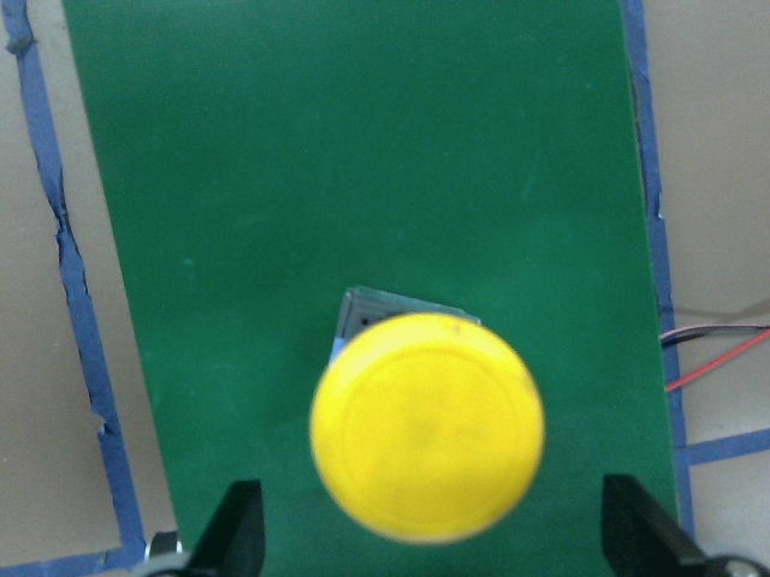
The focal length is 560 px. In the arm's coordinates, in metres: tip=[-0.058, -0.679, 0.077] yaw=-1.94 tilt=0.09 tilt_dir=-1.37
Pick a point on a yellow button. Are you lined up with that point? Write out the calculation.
Yellow button: pixel (426, 414)
Where the gripper would land: (428, 489)
Offset right in the image ~ -0.004 m
Offset up in the image ~ 0.031 m
Image right, in the arm's axes = (cos(yaw), sin(yaw)) = (cos(-1.94), sin(-1.94)) = (-0.361, -0.933)
Image up, in the arm's axes = (-sin(yaw), cos(yaw)) = (0.933, -0.361)
Move = offset right * image right + offset up * image up = -0.004 * (-0.361, -0.933) + 0.031 * (0.933, -0.361) = (0.030, -0.007) m
New position = tip + move = (-0.058, -0.679) + (0.030, -0.007) = (-0.028, -0.686) m
Distance to move = sqrt(0.030**2 + (-0.007)**2) = 0.031 m
Lined up (within 0.02 m)? 0.031 >= 0.02, so no
